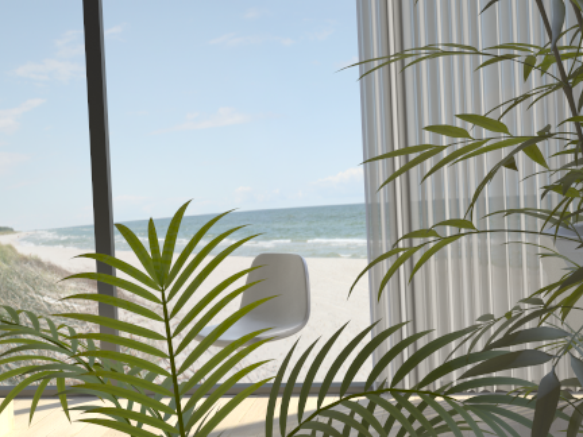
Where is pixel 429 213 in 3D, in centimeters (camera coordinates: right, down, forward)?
(59, -2, 515)

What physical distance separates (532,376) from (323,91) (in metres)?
10.7

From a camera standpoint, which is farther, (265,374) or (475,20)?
(265,374)

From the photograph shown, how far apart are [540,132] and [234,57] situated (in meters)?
14.1

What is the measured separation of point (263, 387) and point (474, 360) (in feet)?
12.8

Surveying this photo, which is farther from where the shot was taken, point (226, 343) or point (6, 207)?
point (6, 207)

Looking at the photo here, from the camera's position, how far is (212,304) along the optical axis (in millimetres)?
15840

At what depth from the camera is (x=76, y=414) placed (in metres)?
5.24

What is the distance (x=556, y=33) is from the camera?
1.21 m

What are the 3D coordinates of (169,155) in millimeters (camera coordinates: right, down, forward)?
(-1603, -827, 15630)

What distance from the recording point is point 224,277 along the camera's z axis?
1582 centimetres

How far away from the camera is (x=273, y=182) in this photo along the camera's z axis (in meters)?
15.7

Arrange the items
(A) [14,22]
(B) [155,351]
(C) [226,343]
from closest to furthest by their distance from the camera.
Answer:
1. (B) [155,351]
2. (C) [226,343]
3. (A) [14,22]

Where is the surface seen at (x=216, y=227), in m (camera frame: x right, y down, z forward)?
(-0.99, 0.11, 15.76)

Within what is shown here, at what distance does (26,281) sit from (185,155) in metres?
2.60

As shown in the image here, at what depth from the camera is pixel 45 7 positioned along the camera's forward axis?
1517 cm

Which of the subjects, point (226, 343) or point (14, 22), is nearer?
point (226, 343)

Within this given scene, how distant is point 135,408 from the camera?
5.31 metres

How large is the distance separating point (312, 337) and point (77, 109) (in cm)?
428

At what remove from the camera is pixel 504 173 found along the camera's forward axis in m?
5.10

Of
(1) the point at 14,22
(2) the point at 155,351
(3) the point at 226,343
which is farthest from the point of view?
(1) the point at 14,22

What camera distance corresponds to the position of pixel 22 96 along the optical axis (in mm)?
15146

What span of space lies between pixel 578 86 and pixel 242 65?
10851 mm
